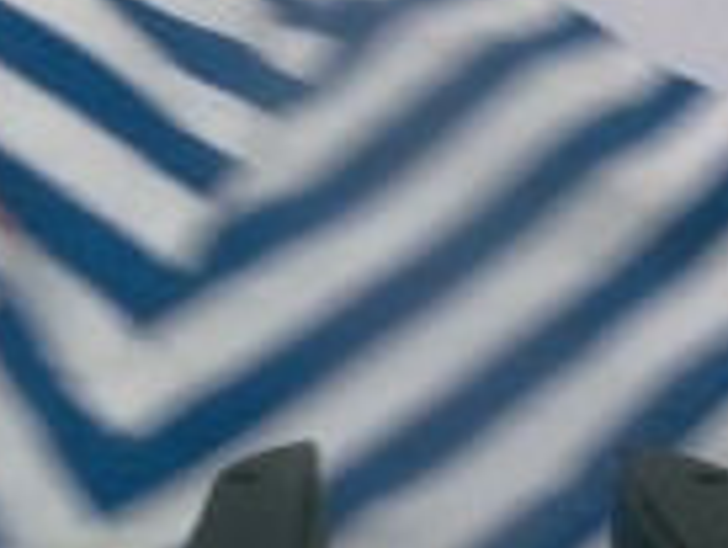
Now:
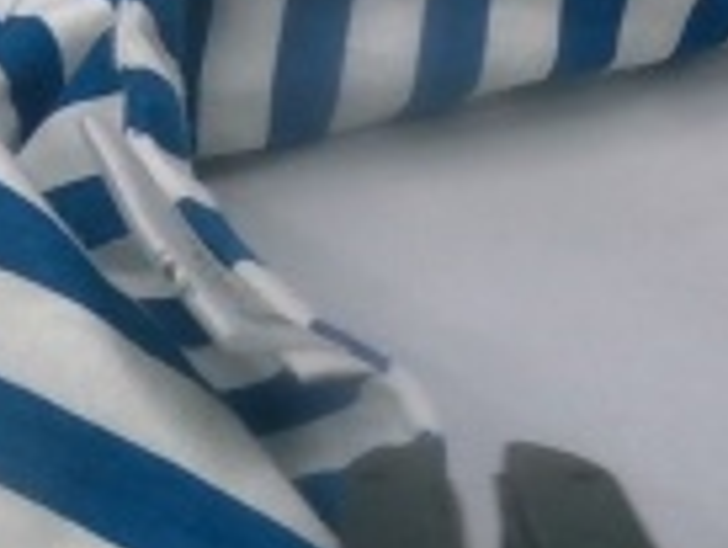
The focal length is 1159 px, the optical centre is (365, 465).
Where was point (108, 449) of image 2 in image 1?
out of view
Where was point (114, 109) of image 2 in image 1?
out of view
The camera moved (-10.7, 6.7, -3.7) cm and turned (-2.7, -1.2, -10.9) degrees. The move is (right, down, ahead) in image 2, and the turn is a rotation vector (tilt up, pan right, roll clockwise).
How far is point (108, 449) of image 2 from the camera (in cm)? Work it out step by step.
Match in image 1: out of view, so can't triangulate
Estimated depth ≈ 10.9 cm
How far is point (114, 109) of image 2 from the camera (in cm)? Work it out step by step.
Match in image 1: out of view, so can't triangulate
Estimated depth ≈ 13.8 cm
